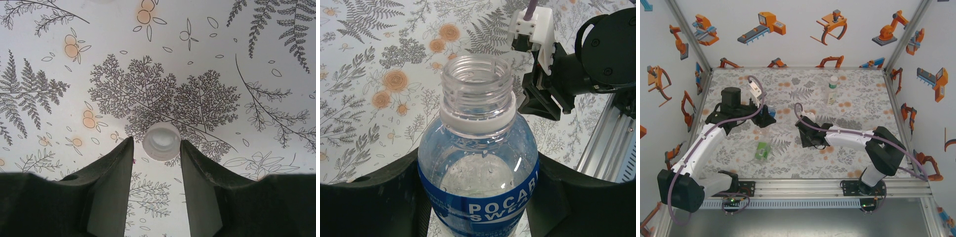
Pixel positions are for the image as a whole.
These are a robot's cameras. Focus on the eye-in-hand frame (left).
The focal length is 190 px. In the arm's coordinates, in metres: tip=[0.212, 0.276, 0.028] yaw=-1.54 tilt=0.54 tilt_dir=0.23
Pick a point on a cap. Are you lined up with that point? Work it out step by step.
Cap: pixel (162, 141)
Where the gripper would land: (158, 136)
Offset right in the image ≈ 0.004 m
Offset up in the image ≈ -0.003 m
Image right, in the arm's axes = (cos(yaw), sin(yaw)) = (cos(-1.54), sin(-1.54)) = (0.031, -1.000)
Image up, in the arm's axes = (-sin(yaw), cos(yaw)) = (1.000, 0.031)
Move = offset right × image right + offset up × image up = 0.004 × (0.031, -1.000) + (-0.003) × (1.000, 0.031) = (-0.003, -0.004) m
Target = tip + move = (0.212, 0.276) + (-0.003, -0.004) = (0.209, 0.272) m
Length of the move = √((-0.003)² + (-0.004)²) = 0.005 m
Lined up (within 0.02 m)? 0.005 < 0.02, so yes
